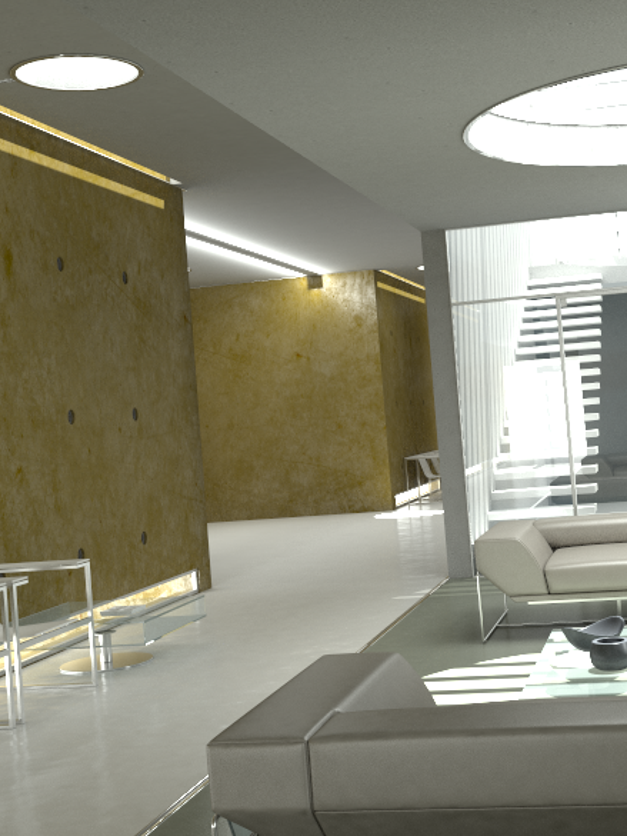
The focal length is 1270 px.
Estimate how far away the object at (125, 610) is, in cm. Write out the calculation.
Edge pixels: (98, 612), (145, 610)
True span ≈ 26.7 cm
Span in pixels = √((145 - 98)² + (612 - 610)²) = 47 px
Depth = focal length × true span / span in pixels = 1270 × 26.7 / 47 = 721.5 cm
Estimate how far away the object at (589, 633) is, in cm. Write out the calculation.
Edge pixels: (565, 637), (624, 623)
True span ≈ 26.4 cm
Span in pixels = √((624 - 565)² + (637 - 623)²) = 61 px
Depth = focal length × true span / span in pixels = 1270 × 26.4 / 61 = 549.6 cm
